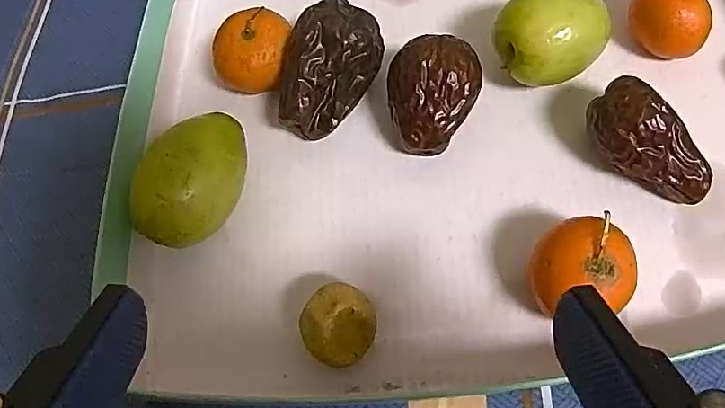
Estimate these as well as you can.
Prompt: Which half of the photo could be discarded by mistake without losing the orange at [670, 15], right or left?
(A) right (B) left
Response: (B) left

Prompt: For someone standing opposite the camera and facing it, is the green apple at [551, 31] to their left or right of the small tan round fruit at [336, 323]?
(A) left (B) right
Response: (A) left

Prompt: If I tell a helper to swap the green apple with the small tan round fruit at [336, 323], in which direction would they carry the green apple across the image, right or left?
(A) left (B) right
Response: (A) left

